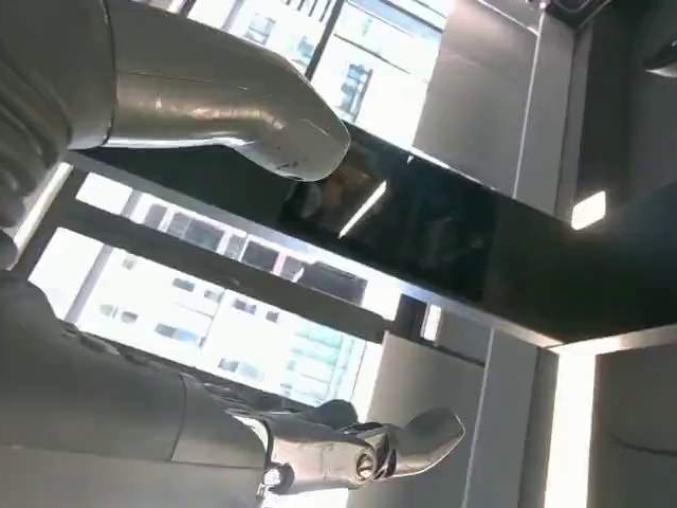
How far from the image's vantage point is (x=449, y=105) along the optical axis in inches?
148.17

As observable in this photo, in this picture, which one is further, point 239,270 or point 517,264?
point 239,270

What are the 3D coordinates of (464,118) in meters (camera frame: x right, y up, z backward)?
(1.041, 1.122, -3.765)

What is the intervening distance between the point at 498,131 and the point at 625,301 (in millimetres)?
3671

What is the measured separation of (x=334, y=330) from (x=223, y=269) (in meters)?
0.833

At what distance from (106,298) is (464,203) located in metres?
2.739

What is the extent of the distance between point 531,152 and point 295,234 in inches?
148.57

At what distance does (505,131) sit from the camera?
3.824m

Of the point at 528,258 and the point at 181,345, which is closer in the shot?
the point at 528,258

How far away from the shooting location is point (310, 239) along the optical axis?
451 millimetres

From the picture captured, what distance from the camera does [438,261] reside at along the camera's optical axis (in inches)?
19.00

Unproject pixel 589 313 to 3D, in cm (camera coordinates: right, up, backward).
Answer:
(27.2, -6.5, -49.1)

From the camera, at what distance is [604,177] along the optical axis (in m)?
3.513

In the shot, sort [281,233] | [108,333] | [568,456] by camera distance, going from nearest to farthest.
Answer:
[281,233] → [568,456] → [108,333]

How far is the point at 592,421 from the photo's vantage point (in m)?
1.686

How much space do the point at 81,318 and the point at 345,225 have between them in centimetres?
273.1

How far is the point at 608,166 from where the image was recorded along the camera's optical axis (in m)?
3.549

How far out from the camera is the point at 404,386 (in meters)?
2.707

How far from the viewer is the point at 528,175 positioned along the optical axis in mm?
3678

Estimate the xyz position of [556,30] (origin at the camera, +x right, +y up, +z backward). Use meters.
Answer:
(2.024, 2.076, -4.205)

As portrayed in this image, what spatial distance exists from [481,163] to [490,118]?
457 millimetres

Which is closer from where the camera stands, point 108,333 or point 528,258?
point 528,258

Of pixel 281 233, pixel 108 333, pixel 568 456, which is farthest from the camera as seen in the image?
pixel 108 333
